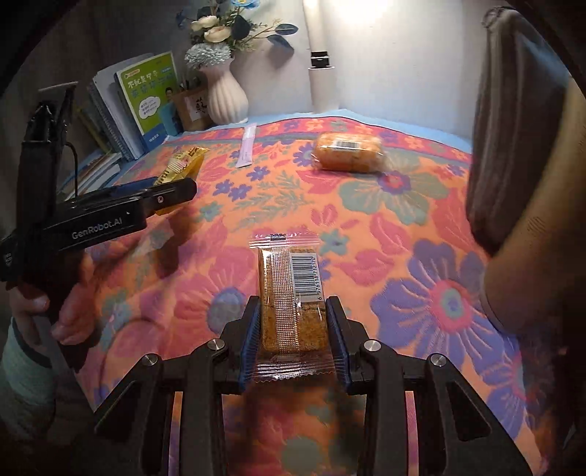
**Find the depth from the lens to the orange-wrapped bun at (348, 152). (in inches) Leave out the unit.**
8.7

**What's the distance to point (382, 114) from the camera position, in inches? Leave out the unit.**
14.6

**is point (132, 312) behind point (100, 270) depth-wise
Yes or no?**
no

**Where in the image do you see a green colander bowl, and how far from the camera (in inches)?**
not found

